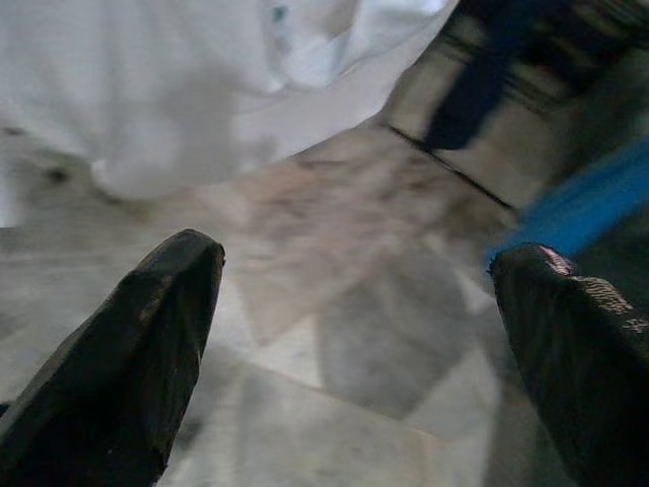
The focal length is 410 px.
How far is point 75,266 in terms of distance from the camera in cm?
82.6

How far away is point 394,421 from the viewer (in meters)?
0.846

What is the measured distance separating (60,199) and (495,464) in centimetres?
107.9

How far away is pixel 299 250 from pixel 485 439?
0.581m

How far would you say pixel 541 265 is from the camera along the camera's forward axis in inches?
3.30

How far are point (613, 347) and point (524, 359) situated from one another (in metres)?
0.025

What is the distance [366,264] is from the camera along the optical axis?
100.9 cm

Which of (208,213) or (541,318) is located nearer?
(541,318)

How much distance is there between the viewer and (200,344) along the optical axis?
0.088 metres

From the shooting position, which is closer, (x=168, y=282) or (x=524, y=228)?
(x=168, y=282)

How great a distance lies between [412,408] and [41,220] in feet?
2.843

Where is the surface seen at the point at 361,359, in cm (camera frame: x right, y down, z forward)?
(7.9, 25.8, 88.5)

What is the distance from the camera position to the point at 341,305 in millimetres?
930

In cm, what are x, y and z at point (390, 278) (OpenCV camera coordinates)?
(16.3, 9.5, 101.3)

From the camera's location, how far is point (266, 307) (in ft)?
2.861

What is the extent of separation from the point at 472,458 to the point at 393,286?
1.306 ft

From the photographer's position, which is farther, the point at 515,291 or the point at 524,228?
the point at 524,228

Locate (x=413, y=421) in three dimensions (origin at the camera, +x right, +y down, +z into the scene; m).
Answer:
(0.185, 0.380, 0.857)

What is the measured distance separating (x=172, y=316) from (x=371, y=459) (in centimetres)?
85.6

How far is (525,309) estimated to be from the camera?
84mm

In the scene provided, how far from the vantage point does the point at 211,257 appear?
0.091 meters
